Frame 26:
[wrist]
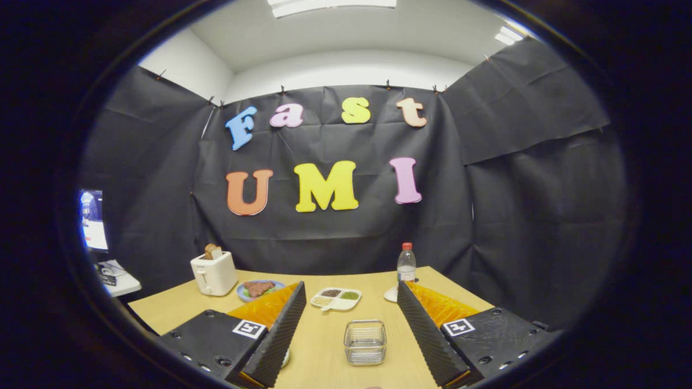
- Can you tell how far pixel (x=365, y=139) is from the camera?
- 41.9 in
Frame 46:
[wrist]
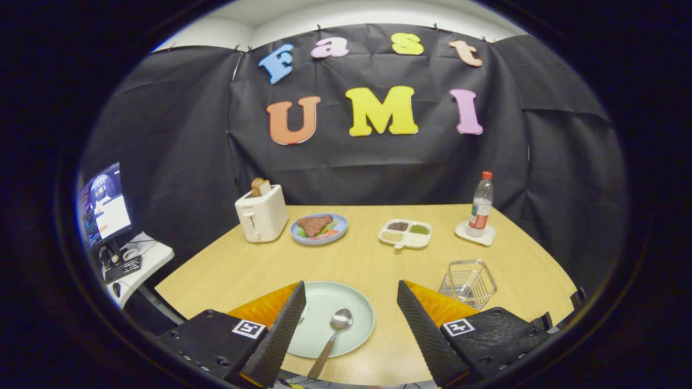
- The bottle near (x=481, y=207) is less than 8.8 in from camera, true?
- Nope
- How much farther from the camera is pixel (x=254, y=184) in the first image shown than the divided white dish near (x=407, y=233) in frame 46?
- 18.6 in
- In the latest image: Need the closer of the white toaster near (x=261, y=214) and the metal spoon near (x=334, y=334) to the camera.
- The metal spoon
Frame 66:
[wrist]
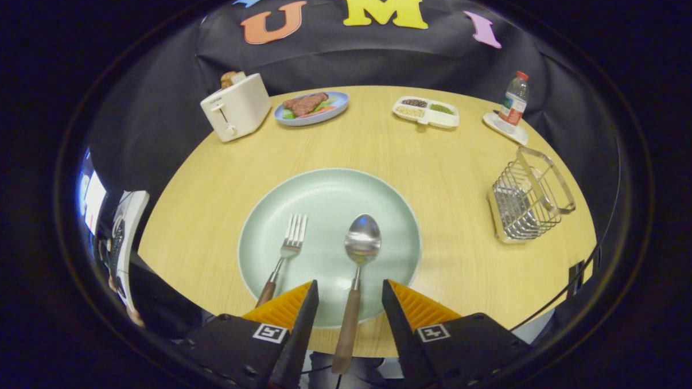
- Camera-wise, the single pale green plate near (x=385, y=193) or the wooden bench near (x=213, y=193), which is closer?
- The single pale green plate
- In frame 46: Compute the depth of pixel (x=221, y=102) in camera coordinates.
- 30.8 in
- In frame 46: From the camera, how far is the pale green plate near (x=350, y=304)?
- 10.5 in
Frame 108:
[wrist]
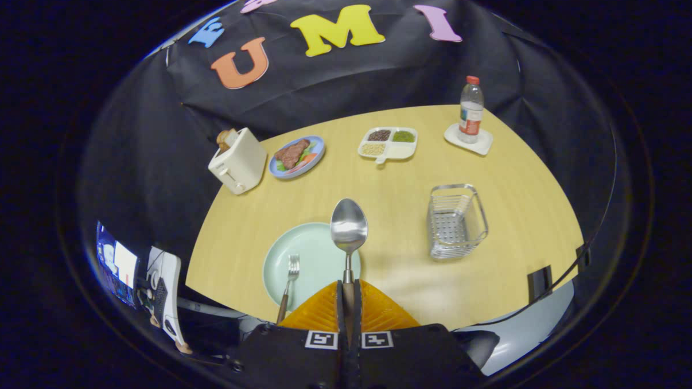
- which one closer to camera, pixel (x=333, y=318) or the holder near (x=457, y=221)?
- Pixel (x=333, y=318)
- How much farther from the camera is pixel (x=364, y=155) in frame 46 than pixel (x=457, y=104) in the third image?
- 18.2 in
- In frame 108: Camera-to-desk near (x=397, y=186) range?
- 15.7 in
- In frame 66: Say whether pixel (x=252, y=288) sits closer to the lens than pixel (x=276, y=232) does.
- Yep
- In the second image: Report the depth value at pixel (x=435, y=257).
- 15.9 in
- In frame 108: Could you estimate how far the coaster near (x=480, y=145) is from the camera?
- 15.6 in
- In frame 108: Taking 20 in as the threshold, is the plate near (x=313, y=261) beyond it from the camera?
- Nope
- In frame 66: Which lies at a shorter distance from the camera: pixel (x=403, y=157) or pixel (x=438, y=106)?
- Pixel (x=403, y=157)
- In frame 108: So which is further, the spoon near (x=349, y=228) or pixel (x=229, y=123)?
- Pixel (x=229, y=123)
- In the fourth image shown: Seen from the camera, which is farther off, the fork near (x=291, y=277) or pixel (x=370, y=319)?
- The fork near (x=291, y=277)
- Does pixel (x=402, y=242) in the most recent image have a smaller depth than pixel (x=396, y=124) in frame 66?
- Yep
